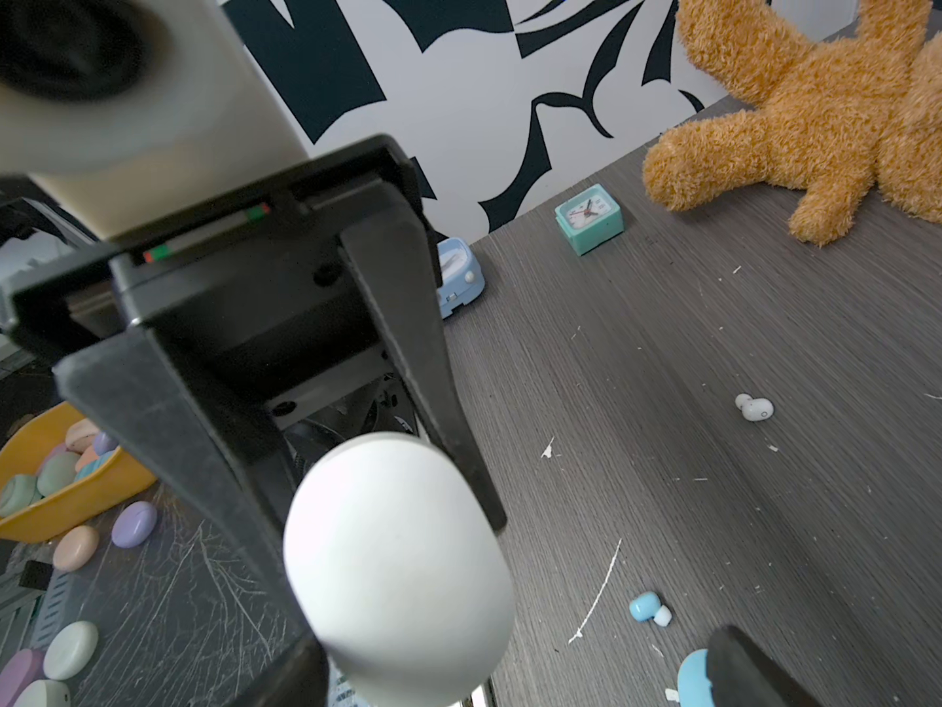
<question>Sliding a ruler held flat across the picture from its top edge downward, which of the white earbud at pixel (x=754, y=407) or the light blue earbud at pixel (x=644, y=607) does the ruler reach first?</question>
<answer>the white earbud</answer>
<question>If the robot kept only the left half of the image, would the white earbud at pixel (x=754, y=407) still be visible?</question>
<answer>no</answer>
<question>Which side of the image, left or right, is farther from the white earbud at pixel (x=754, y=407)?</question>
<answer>left</answer>
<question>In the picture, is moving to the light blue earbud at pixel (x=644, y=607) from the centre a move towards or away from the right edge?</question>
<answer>towards</answer>
